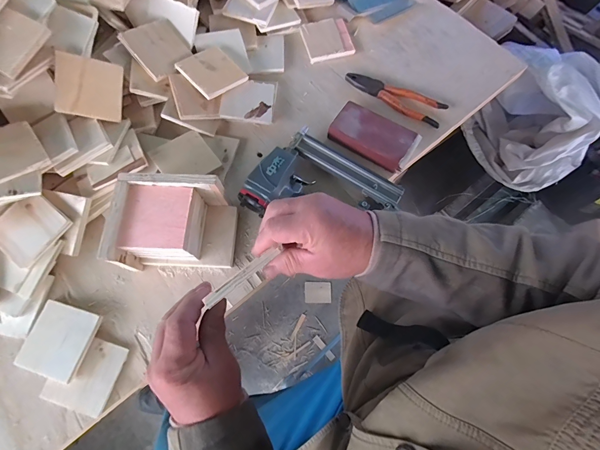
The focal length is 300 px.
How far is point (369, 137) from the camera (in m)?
0.524
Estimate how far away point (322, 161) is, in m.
0.470
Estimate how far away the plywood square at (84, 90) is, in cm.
51.3
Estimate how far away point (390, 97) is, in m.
0.579
